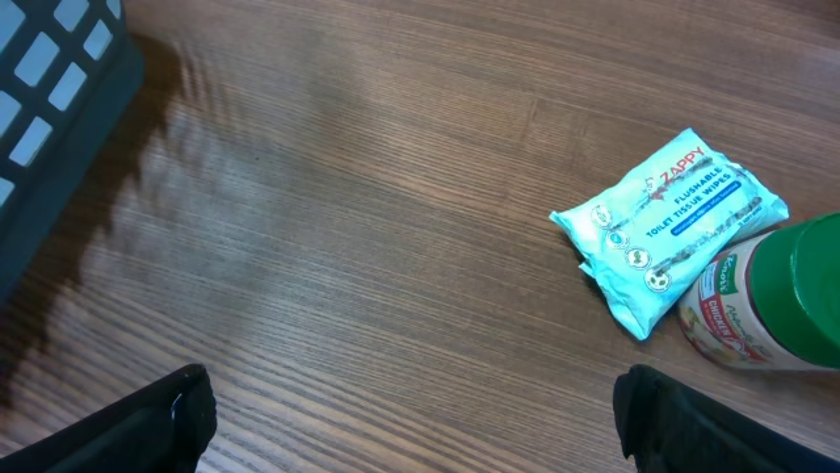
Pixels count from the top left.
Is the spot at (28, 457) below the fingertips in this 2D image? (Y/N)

Y.

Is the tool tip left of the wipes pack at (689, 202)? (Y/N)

Y.

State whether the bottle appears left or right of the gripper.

Right.

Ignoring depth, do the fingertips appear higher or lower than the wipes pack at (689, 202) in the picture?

Lower.

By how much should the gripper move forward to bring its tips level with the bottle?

3.4 in.

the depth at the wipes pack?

9.5 in.

